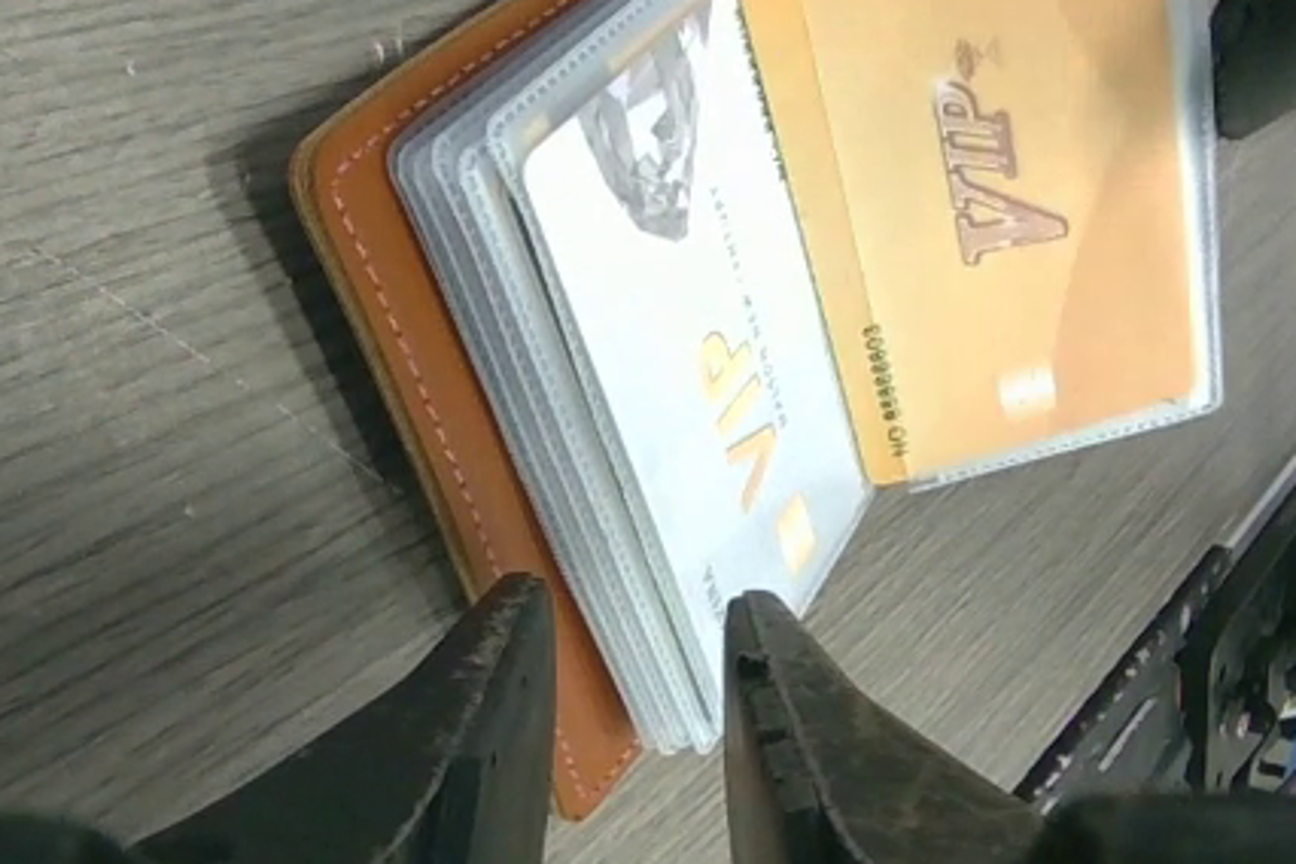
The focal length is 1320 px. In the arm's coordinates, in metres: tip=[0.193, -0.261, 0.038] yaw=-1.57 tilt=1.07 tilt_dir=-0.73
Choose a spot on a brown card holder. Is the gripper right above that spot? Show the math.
Brown card holder: pixel (345, 184)
Going straight down, the gripper lands at: (473, 569)
Offset right in the picture: about -0.027 m
Offset up in the picture: about 0.047 m
Picture right, in the arm's axes = (cos(yaw), sin(yaw)) = (cos(-1.57), sin(-1.57)) = (0.001, -1.000)
Picture up, in the arm's axes = (-sin(yaw), cos(yaw)) = (1.000, 0.001)
Move = offset right * picture right + offset up * picture up = -0.027 * (0.001, -1.000) + 0.047 * (1.000, 0.001) = (0.047, 0.027) m
New position = tip + move = (0.193, -0.261) + (0.047, 0.027) = (0.240, -0.234) m
Distance to move = sqrt(0.047^2 + 0.027^2) = 0.054 m
Lined up (within 0.02 m)? 0.054 >= 0.02, so no
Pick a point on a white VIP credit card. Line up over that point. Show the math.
White VIP credit card: pixel (658, 211)
Going straight down, the gripper lands at: (473, 569)
Offset right in the picture: about 0.014 m
Offset up in the picture: about 0.045 m
Picture right, in the arm's axes = (cos(yaw), sin(yaw)) = (cos(-1.57), sin(-1.57)) = (0.001, -1.000)
Picture up, in the arm's axes = (-sin(yaw), cos(yaw)) = (1.000, 0.001)
Move = offset right * picture right + offset up * picture up = 0.014 * (0.001, -1.000) + 0.045 * (1.000, 0.001) = (0.045, -0.014) m
New position = tip + move = (0.193, -0.261) + (0.045, -0.014) = (0.238, -0.275) m
Distance to move = sqrt(0.045^2 + (-0.014)^2) = 0.047 m
Already lined up (within 0.02 m)? 0.047 >= 0.02, so no
